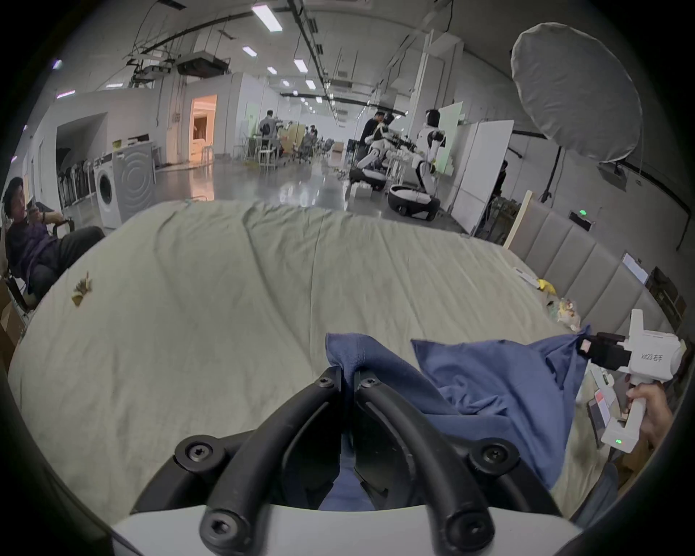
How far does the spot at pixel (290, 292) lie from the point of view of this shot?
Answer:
Around 40 centimeters.
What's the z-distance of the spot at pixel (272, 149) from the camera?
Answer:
Around 433 centimeters.
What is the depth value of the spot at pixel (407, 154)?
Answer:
Around 243 centimeters.
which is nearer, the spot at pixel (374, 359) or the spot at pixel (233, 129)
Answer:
The spot at pixel (374, 359).
